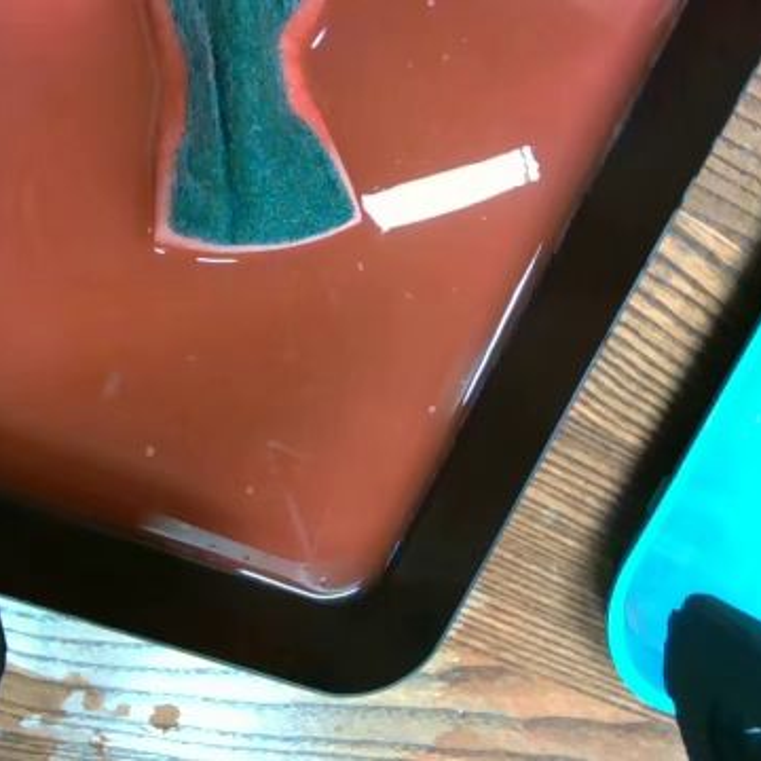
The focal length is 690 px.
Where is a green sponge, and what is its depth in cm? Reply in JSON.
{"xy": [256, 189], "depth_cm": 15.8}
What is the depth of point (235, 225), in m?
0.160
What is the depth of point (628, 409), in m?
0.230
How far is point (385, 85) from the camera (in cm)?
18.5
